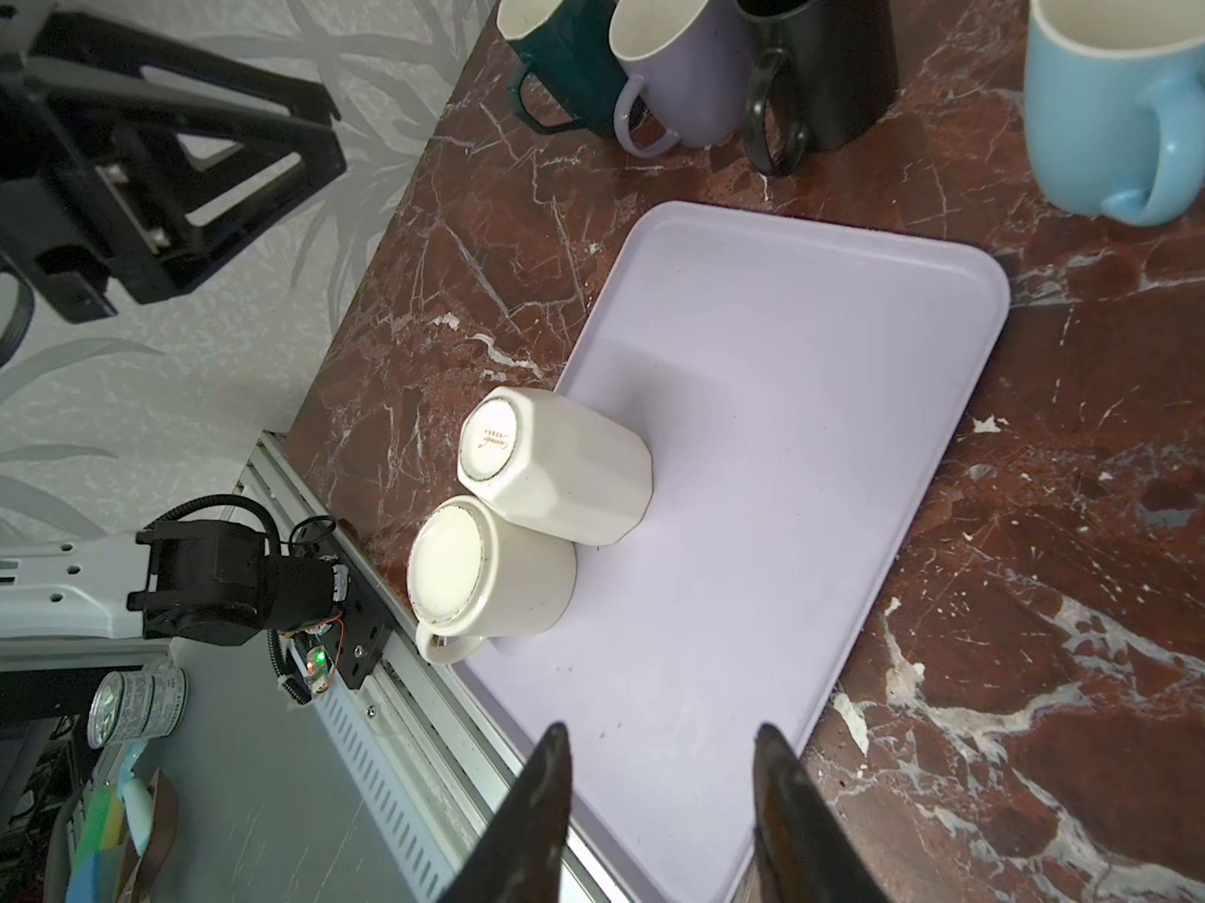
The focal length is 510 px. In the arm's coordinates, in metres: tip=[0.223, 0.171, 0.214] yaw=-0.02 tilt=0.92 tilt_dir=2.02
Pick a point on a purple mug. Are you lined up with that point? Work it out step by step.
Purple mug: pixel (681, 45)
Going straight down, the gripper lands at: (860, 680)
Gap right in the picture ≈ -0.054 m
Gap up in the picture ≈ 0.361 m
Picture right, in the arm's axes = (cos(yaw), sin(yaw)) = (cos(-0.02), sin(-0.02)) = (1.000, -0.020)
Picture up, in the arm's axes = (-sin(yaw), cos(yaw)) = (0.020, 1.000)
Move = gap right × picture right + gap up × picture up = -0.054 × (1.000, -0.020) + 0.361 × (0.020, 1.000) = (-0.047, 0.362) m
New position = tip + move = (0.223, 0.171) + (-0.047, 0.362) = (0.176, 0.533) m
Distance to move = √((-0.047)² + 0.362²) = 0.365 m
Lined up (within 0.02 m)? 0.365 ≥ 0.02, so no
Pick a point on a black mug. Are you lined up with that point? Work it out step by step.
Black mug: pixel (826, 73)
Going straight down, the gripper lands at: (860, 680)
Gap right in the picture ≈ 0.028 m (measured parallel to the ground, though from here the point appears left of the landing spot)
Gap up in the picture ≈ 0.314 m
Picture right, in the arm's axes = (cos(yaw), sin(yaw)) = (cos(-0.02), sin(-0.02)) = (1.000, -0.020)
Picture up, in the arm's axes = (-sin(yaw), cos(yaw)) = (0.020, 1.000)
Move = gap right × picture right + gap up × picture up = 0.028 × (1.000, -0.020) + 0.314 × (0.020, 1.000) = (0.034, 0.313) m
New position = tip + move = (0.223, 0.171) + (0.034, 0.313) = (0.257, 0.484) m
Distance to move = √(0.034² + 0.313²) = 0.315 m
Lined up (within 0.02 m)? 0.315 ≥ 0.02, so no
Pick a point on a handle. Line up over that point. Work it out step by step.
Handle: pixel (1178, 98)
Going straight down, the gripper lands at: (860, 680)
Gap right in the picture ≈ 0.141 m
Gap up in the picture ≈ 0.183 m
Picture right, in the arm's axes = (cos(yaw), sin(yaw)) = (cos(-0.02), sin(-0.02)) = (1.000, -0.020)
Picture up, in the arm's axes = (-sin(yaw), cos(yaw)) = (0.020, 1.000)
Move = gap right × picture right + gap up × picture up = 0.141 × (1.000, -0.020) + 0.183 × (0.020, 1.000) = (0.145, 0.180) m
New position = tip + move = (0.223, 0.171) + (0.145, 0.180) = (0.368, 0.351) m
Distance to move = √(0.145² + 0.180²) = 0.231 m
Lined up before the move (within 0.02 m)? 0.231 ≥ 0.02, so no
